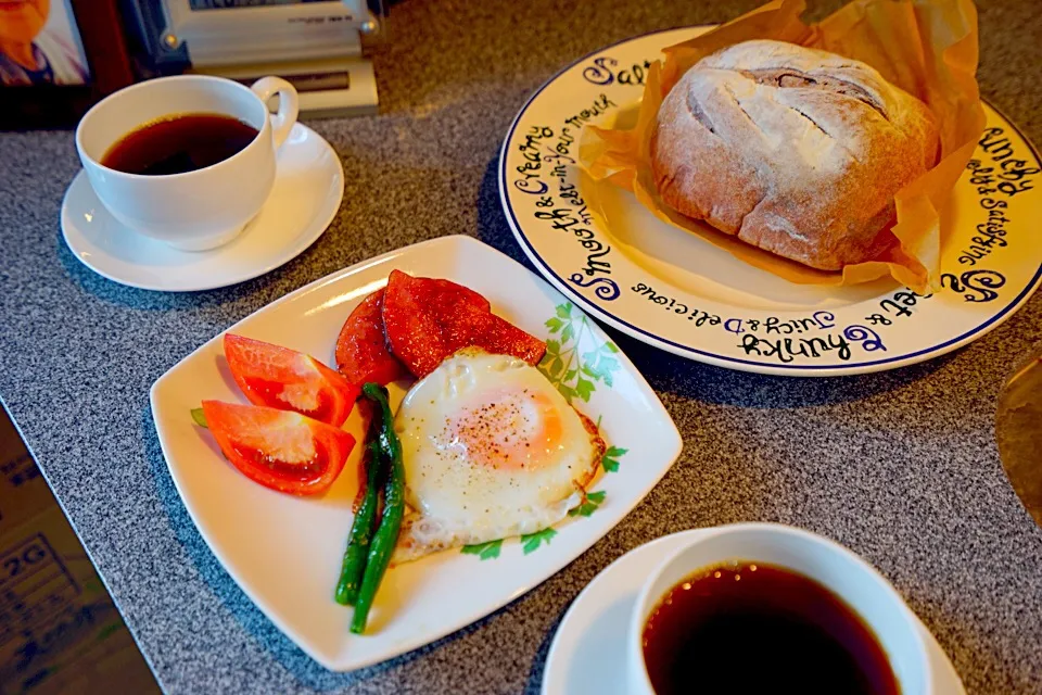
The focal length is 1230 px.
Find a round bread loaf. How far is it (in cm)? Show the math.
Position in the image: (790, 149)
Endpoints: (656, 129), (927, 168)
Apparent size = √((927 − 656)² + (168 − 129)²) = 274 px
Actual size ≈ 14.4 cm
Depth = focal length × actual size / apparent size = 1230 × 14.4 / 274 = 64.6 cm
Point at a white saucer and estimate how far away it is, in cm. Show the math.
Position in the image: (229, 261)
Endpoints: (79, 258), (342, 196)
Apparent size = √((342 − 79)² + (258 − 196)²) = 270 px
Actual size ≈ 14.9 cm
Depth = focal length × actual size / apparent size = 1230 × 14.9 / 270 = 67.9 cm
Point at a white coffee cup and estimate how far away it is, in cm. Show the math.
Position in the image: (198, 190)
Endpoints: (91, 181), (289, 134)
Apparent size = √((289 − 91)² + (181 − 134)²) = 204 px
Actual size ≈ 10.7 cm
Depth = focal length × actual size / apparent size = 1230 × 10.7 / 204 = 64.5 cm
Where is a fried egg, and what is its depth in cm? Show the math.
Position in the image: (490, 453)
Endpoints: (394, 557), (561, 396)
Apparent size = √((561 − 394)² + (557 − 396)²) = 232 px
Actual size ≈ 10.6 cm
Depth = focal length × actual size / apparent size = 1230 × 10.6 / 232 = 56.2 cm
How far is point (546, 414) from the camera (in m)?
0.57
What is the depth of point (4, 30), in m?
0.71
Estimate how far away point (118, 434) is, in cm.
60.1
